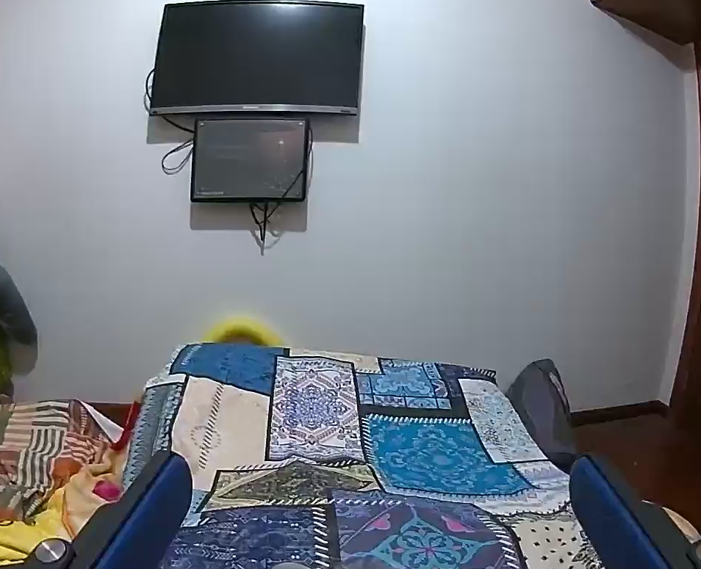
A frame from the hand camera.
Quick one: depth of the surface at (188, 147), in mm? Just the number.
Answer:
1507
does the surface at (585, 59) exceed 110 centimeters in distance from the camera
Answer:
yes
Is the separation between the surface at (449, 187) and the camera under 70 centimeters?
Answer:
no
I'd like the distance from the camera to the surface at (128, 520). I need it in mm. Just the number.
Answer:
78
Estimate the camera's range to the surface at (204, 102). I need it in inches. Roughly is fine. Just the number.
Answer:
56
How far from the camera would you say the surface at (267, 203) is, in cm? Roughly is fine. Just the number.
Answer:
158
